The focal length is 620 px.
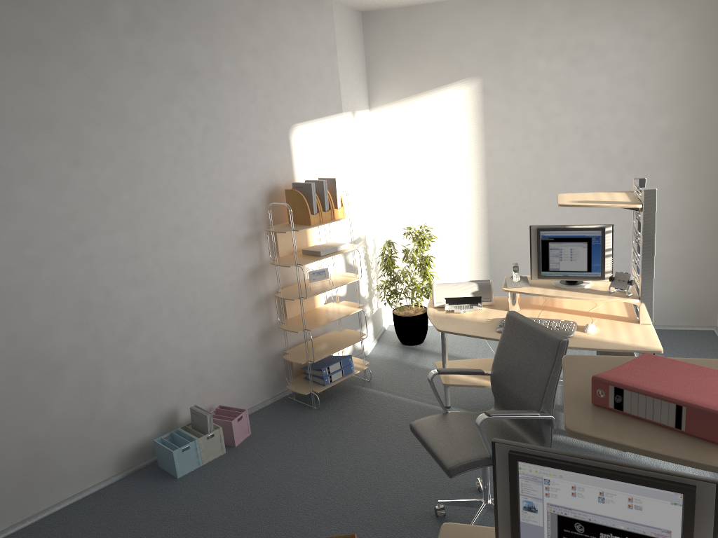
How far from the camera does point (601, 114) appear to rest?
5.28 meters

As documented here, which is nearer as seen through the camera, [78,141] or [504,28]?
[78,141]

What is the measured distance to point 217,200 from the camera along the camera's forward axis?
4337mm

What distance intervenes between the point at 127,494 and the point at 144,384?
2.24 feet

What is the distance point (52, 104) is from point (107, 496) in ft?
7.75

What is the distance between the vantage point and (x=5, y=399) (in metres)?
3.49

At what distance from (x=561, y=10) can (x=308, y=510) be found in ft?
14.2

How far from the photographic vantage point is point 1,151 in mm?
3330

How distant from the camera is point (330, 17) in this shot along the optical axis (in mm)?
4892

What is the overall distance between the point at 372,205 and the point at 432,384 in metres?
2.88

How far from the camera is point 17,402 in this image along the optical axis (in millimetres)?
3534

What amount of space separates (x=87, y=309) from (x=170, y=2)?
1988mm

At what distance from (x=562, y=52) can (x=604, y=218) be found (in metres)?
1.48

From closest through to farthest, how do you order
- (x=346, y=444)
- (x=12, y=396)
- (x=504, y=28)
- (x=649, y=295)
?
(x=12, y=396) → (x=649, y=295) → (x=346, y=444) → (x=504, y=28)

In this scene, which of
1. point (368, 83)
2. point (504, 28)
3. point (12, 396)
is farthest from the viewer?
point (368, 83)

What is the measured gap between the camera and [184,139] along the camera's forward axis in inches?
161

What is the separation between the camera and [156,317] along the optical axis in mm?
4101

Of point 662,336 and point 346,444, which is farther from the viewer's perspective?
point 662,336

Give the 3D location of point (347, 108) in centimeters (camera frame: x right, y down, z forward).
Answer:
(-10, -134, 522)

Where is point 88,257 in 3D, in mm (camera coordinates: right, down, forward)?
(-1622, -69, 3732)

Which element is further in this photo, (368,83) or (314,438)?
(368,83)

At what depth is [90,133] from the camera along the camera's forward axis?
12.0 ft

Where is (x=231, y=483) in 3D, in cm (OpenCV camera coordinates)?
(-79, 133, 385)
